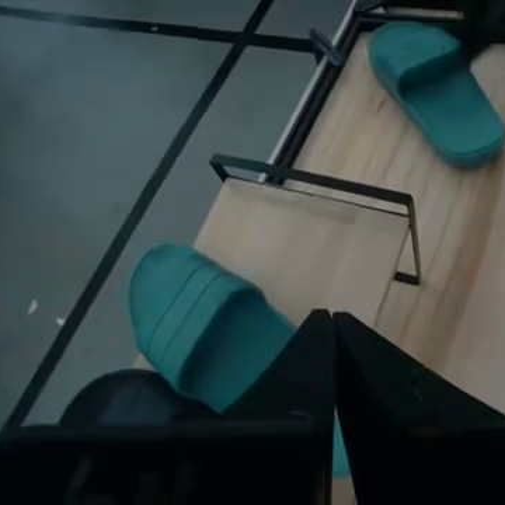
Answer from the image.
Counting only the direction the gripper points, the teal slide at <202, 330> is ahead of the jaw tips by 20.2 cm.
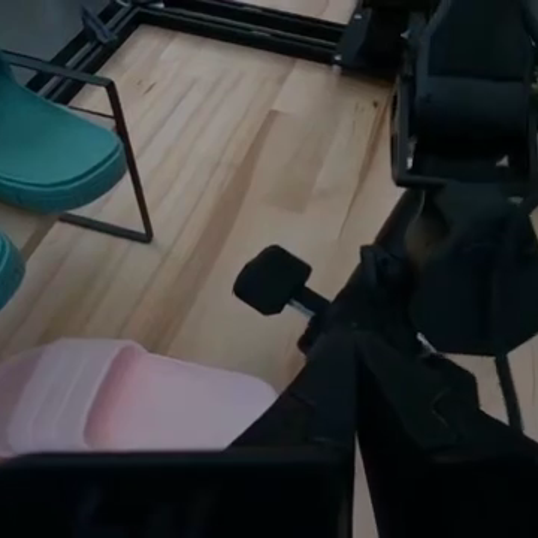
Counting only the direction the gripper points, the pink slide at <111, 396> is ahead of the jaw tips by 25.9 cm.
